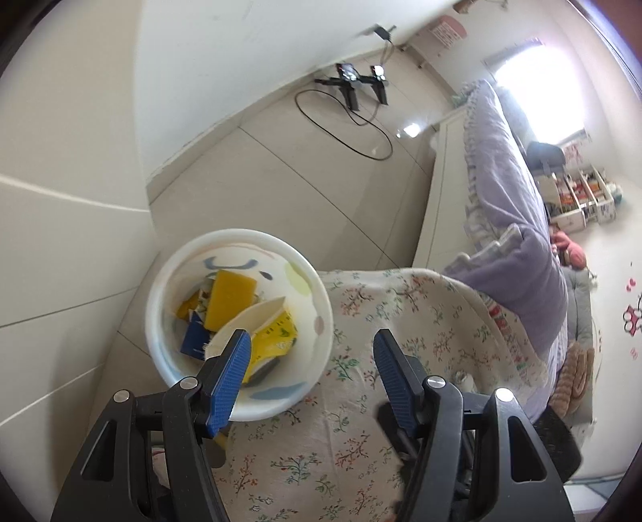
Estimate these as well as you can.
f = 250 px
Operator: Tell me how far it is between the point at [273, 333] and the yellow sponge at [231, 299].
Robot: It's about 8.5 cm.
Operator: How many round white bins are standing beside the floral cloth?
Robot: One
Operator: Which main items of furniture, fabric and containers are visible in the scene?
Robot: A bed, a floral cloth, a round bin
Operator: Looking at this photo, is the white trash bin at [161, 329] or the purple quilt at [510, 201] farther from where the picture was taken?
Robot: That's the purple quilt.
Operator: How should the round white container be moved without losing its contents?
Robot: Grip it firmly by the rim and keep it upright while moving it.
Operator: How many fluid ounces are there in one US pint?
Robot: 16 fluid ounces
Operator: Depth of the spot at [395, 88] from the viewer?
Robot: It's roughly 118.7 cm from the lens.
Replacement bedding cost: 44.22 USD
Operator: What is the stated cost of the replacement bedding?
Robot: 44.22 USD
